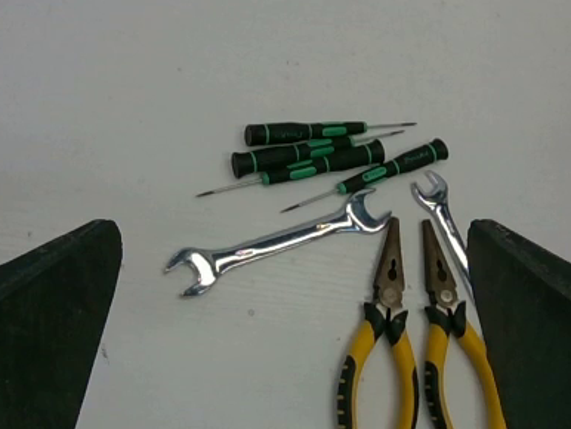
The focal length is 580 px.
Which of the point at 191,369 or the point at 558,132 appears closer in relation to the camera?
the point at 191,369

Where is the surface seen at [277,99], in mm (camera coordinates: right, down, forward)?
(-6, -90, 447)

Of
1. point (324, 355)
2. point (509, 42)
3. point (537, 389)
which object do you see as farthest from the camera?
point (509, 42)

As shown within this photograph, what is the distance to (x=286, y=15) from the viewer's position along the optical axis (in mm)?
469

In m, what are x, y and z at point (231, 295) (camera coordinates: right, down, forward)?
(-0.036, 0.054, 0.400)

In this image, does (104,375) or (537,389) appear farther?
(104,375)

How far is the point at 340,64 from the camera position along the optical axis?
47.0cm

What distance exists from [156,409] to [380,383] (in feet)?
0.495

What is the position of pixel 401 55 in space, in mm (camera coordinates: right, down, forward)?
(100, -138, 487)

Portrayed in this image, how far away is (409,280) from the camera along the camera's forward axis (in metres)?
0.434

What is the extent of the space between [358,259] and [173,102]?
179 millimetres

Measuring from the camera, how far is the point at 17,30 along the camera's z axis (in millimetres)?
413

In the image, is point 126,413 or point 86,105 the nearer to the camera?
point 126,413

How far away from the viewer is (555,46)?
533 millimetres

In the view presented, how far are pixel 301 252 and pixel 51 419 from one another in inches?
12.11

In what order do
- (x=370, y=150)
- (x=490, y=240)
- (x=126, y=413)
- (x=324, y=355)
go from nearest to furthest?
1. (x=490, y=240)
2. (x=126, y=413)
3. (x=324, y=355)
4. (x=370, y=150)

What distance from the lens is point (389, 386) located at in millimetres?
409

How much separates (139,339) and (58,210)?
0.328 ft

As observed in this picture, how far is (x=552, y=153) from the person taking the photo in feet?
1.633

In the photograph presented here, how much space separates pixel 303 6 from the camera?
47.6cm

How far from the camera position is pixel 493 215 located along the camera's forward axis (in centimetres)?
46.6

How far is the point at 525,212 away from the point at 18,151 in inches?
15.39

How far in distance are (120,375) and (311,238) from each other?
155 mm
